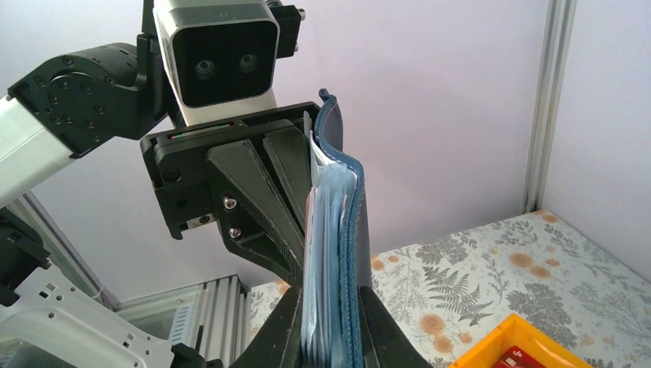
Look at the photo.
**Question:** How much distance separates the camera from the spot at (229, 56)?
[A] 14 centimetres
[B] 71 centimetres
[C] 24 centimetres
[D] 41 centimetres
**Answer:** [A] 14 centimetres

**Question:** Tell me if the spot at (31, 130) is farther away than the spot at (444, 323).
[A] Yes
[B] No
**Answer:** [B] No

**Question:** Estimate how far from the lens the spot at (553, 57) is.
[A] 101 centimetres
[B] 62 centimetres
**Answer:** [B] 62 centimetres

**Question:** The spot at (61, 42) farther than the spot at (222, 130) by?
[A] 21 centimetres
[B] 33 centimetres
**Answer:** [B] 33 centimetres

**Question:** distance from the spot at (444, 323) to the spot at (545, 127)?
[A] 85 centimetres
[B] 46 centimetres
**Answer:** [B] 46 centimetres

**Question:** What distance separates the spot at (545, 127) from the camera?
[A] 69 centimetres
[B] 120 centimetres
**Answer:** [A] 69 centimetres

